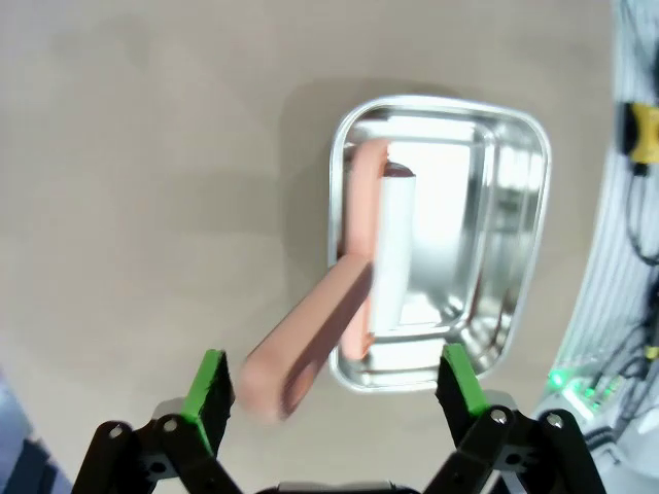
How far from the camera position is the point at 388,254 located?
8.36 inches

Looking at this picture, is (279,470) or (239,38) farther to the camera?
(279,470)

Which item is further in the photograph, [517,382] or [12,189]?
[517,382]

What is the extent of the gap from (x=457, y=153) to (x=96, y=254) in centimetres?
26.9

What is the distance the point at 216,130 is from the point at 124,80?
73 mm

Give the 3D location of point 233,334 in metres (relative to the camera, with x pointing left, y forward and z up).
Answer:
(0.074, 0.278, -0.064)

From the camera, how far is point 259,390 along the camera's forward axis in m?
0.113

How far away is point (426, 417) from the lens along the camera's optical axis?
338 mm

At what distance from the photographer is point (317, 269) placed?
26.3 centimetres

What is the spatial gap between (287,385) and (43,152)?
9.44 inches

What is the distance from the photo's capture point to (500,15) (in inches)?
7.93

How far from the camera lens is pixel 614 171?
411 mm

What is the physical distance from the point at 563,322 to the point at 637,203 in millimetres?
310

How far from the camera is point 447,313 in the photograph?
28.6 centimetres

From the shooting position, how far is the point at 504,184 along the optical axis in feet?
0.757

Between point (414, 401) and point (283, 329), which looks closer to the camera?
point (283, 329)

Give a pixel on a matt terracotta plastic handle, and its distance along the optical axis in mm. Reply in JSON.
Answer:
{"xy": [299, 344], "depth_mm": 129}

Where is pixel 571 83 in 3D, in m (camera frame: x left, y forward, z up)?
(-0.186, 0.223, 0.129)
